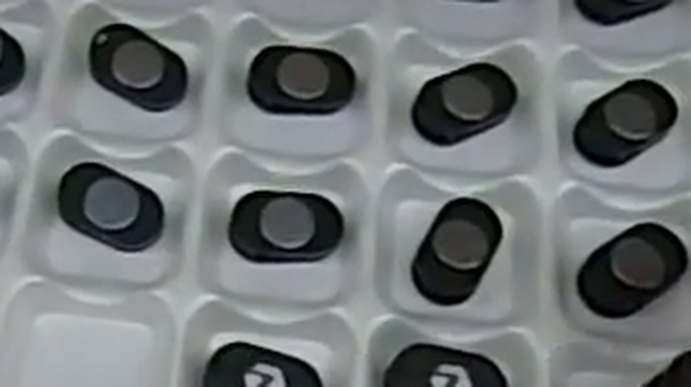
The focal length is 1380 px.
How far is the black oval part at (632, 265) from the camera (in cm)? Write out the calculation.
Edge pixels: (584, 304), (678, 236)
True span ≈ 2.9 cm
Span in the image = √((678 − 584)² + (304 − 236)²) = 116 px
Depth = focal length × true span ÷ span in the image = 1380 × 2.9 ÷ 116 = 34.5 cm
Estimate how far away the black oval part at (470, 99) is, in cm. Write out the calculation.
Edge pixels: (413, 124), (513, 81)
True span ≈ 2.9 cm
Span in the image = √((513 − 413)² + (124 − 81)²) = 109 px
Depth = focal length × true span ÷ span in the image = 1380 × 2.9 ÷ 109 = 36.7 cm
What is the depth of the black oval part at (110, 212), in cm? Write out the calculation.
Edge pixels: (59, 185), (162, 231)
True span ≈ 3.0 cm
Span in the image = √((162 − 59)² + (231 − 185)²) = 113 px
Depth = focal length × true span ÷ span in the image = 1380 × 3.0 ÷ 113 = 36.6 cm
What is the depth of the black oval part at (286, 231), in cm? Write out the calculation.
Edge pixels: (228, 227), (344, 227)
True span ≈ 3.0 cm
Span in the image = 344 − 228 = 116 px
Depth = focal length × true span ÷ span in the image = 1380 × 3.0 ÷ 116 = 35.7 cm
